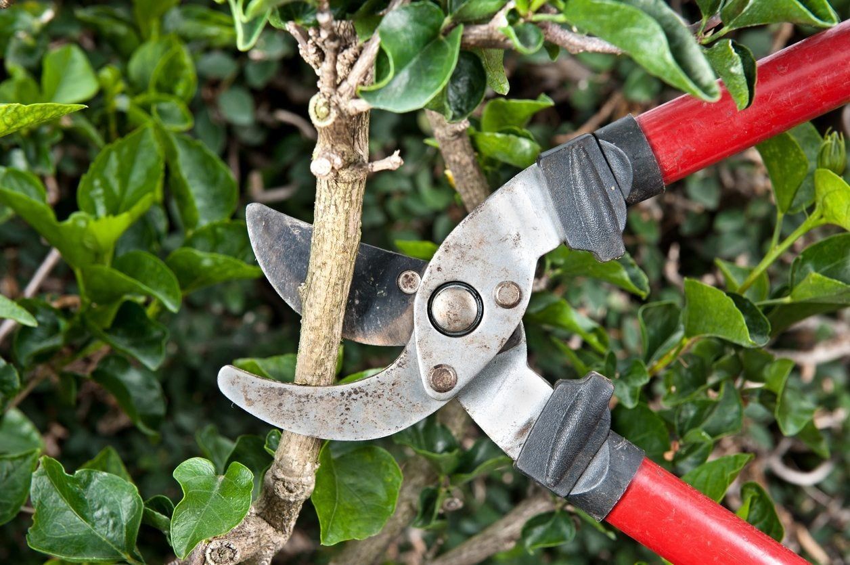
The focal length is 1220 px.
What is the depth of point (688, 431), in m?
0.562
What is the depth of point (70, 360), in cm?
60.5
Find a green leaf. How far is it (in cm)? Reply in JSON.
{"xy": [84, 515], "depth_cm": 47.8}
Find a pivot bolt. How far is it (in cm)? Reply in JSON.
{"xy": [455, 308], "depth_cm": 46.5}
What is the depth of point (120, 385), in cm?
60.2
